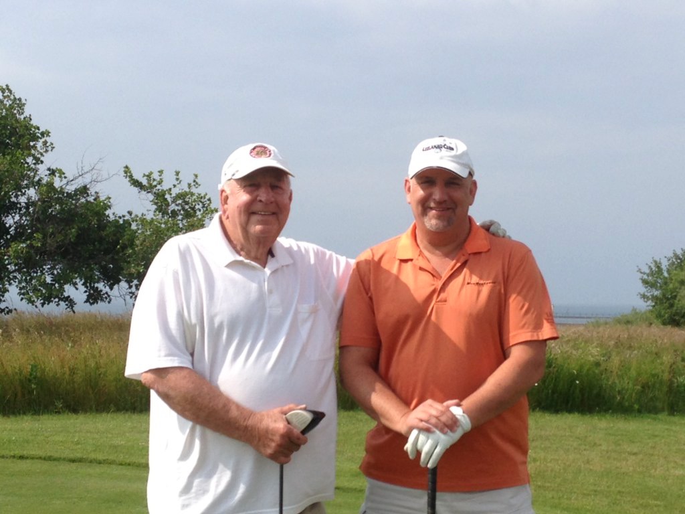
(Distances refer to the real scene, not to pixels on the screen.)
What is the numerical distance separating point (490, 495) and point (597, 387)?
8.89m

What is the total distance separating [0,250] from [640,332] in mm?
13471

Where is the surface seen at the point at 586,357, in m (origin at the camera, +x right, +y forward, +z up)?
(3.10, 12.27, -1.28)

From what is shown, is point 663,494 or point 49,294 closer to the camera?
point 663,494

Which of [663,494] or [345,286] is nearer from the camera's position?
[345,286]

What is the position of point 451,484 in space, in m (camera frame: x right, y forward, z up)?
(0.37, 3.31, -0.78)

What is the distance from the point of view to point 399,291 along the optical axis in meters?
3.43

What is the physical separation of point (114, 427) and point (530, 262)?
622cm

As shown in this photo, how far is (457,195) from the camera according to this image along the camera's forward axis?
3414 mm

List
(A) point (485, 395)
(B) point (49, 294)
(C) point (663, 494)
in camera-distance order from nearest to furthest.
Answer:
(A) point (485, 395) → (C) point (663, 494) → (B) point (49, 294)

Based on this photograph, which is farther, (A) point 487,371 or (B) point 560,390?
(B) point 560,390

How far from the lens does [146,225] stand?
2097cm

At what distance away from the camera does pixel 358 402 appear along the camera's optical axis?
140 inches

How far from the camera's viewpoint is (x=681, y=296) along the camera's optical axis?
37.0 metres

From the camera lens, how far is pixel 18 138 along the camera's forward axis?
72.5ft

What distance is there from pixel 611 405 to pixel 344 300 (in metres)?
9.04

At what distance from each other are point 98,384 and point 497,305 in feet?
25.9

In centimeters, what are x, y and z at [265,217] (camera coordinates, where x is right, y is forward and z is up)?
(-26, 331, 13)

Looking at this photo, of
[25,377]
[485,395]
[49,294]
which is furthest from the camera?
[49,294]

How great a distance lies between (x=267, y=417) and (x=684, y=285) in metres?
37.3

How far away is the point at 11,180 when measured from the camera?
20.9 meters

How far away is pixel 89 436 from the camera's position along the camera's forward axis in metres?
8.03

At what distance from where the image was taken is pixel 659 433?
412 inches
